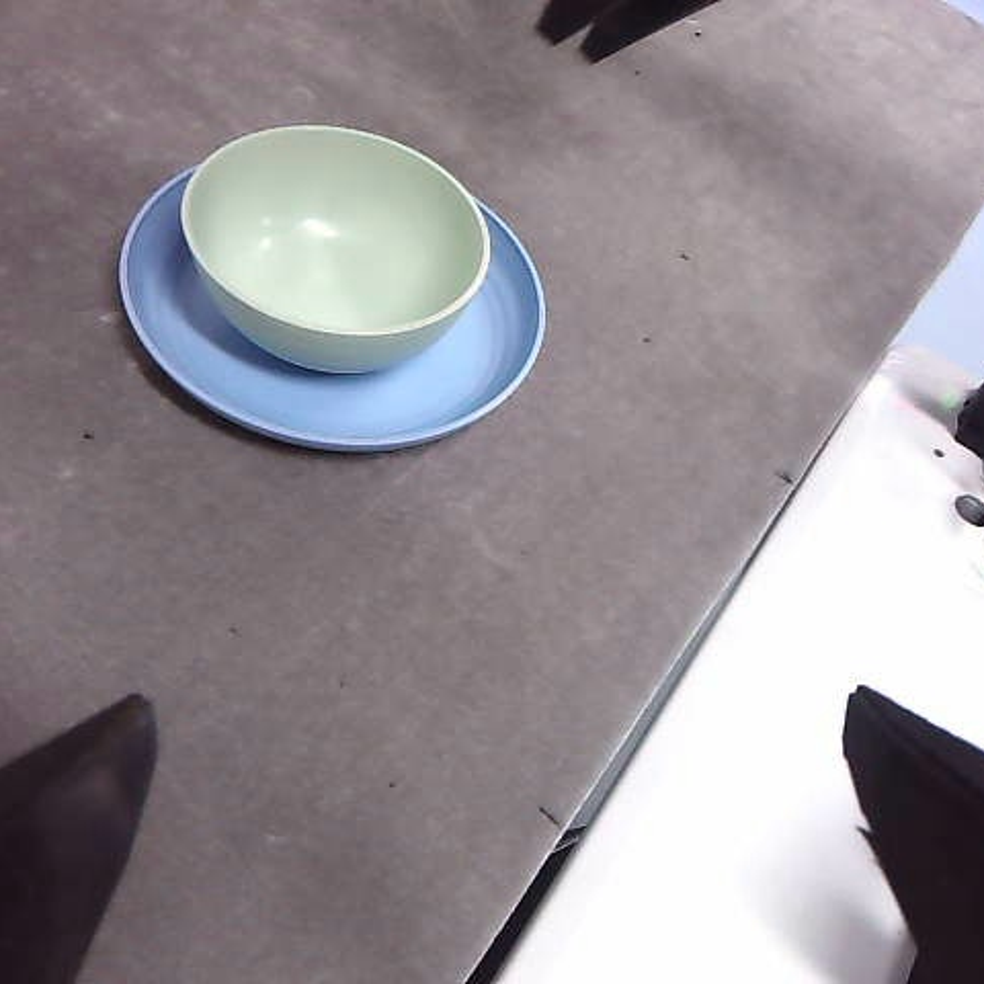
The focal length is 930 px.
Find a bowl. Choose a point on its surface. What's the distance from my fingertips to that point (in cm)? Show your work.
Where the fingertips would meet: pixel (510, 716), depth ≈ 12.3 cm
Bowl: pixel (339, 247), depth ≈ 47.9 cm
Ahead = object depth − fingertip depth = 47.9 − 12.3 = 35.6 cm
Right of the fingertips ≈ -8.5 cm
Down from the fingertips ≈ -15.6 cm
Total distance = √(ahead² + right² + down²) = √(35.6² + (-8.5)² + (-15.6)²) = 39.8 cm
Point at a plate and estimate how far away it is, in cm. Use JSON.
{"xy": [462, 378], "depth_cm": 46.0}
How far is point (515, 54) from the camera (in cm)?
64.3
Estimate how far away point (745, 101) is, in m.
0.675
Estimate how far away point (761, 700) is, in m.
0.401
